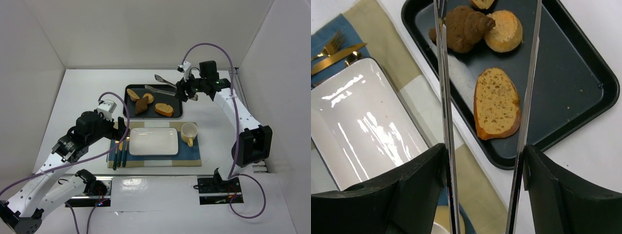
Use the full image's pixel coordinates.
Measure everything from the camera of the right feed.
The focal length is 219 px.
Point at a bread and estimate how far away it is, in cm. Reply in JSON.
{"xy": [504, 30], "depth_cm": 33.9}
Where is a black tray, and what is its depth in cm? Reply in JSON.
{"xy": [571, 72], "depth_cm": 36.8}
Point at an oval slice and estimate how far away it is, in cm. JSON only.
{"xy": [497, 103], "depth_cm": 33.9}
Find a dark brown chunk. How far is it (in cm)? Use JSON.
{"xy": [463, 28], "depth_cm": 32.9}
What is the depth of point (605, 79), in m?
0.354
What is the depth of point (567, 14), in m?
0.354
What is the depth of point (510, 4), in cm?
38.4
